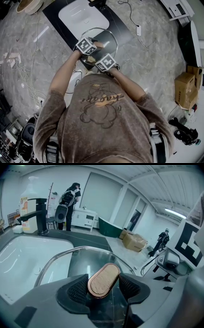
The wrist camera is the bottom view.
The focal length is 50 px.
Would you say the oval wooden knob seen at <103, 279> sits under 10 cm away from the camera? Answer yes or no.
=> Yes.
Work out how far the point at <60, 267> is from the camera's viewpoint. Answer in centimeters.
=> 13.4 cm.
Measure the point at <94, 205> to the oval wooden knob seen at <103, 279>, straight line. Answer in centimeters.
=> Just about 297.2 cm.
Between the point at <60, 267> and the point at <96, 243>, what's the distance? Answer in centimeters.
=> Somewhere around 20.5 cm.
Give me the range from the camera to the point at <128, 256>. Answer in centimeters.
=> Somewhere near 184.5 cm.
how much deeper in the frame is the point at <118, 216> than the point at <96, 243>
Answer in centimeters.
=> Depth difference is 249.4 cm.
